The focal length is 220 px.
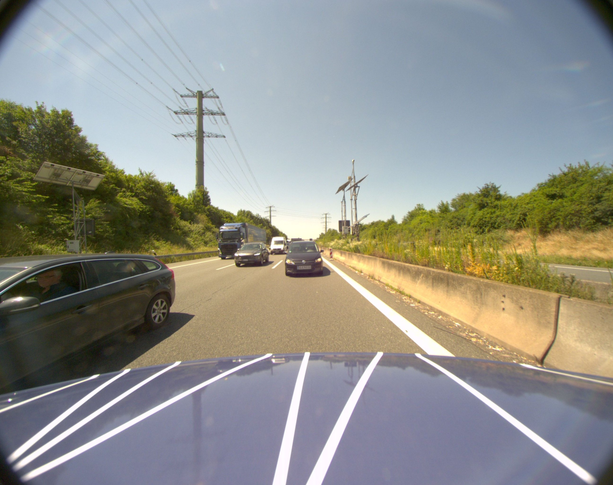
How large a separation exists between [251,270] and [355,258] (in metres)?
6.34

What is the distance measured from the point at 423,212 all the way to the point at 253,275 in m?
69.9

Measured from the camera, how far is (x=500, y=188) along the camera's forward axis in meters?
33.2

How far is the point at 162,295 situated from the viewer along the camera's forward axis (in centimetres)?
415

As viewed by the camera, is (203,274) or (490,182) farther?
(490,182)

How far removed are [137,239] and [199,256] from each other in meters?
6.35

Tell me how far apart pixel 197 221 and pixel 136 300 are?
42847 mm

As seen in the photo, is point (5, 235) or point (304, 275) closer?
point (304, 275)

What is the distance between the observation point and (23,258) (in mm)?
12326

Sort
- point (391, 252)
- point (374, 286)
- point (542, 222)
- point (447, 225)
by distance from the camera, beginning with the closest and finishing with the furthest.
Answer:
point (374, 286) < point (391, 252) < point (542, 222) < point (447, 225)

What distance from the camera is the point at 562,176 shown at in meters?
24.7

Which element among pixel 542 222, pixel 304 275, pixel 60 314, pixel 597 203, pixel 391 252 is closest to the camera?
pixel 60 314

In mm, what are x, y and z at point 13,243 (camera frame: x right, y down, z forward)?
(-17776, -101, 12998)

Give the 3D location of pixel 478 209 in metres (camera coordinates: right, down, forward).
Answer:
(27.47, -5.73, 34.73)

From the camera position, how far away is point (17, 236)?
1330 cm

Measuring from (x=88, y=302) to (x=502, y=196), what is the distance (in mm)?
46275

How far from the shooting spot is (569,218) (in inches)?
896

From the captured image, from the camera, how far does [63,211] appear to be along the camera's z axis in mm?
16965

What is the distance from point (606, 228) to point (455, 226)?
19.1 m

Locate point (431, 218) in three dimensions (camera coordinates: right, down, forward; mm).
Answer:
(28955, -6167, 50179)

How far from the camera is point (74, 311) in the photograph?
8.61 ft

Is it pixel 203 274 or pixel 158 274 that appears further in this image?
pixel 203 274

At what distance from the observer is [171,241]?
2852 cm
